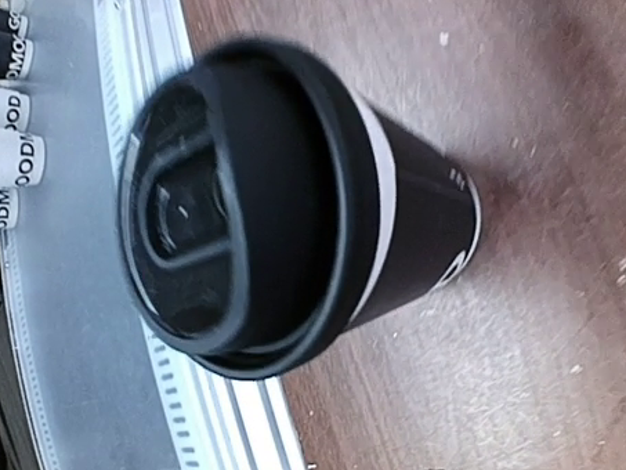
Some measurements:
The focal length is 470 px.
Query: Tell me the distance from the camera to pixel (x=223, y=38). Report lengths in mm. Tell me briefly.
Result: Somewhere near 287 mm.
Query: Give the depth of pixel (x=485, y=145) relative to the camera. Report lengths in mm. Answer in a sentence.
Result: That's 182 mm.
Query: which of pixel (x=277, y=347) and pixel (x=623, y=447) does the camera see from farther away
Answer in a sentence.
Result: Pixel (x=623, y=447) is farther.
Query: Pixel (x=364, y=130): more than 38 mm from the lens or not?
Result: yes
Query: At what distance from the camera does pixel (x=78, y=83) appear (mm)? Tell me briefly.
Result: Looks like 439 mm.
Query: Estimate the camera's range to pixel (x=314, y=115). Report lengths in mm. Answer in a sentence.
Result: Pixel (x=314, y=115) sits about 93 mm away.
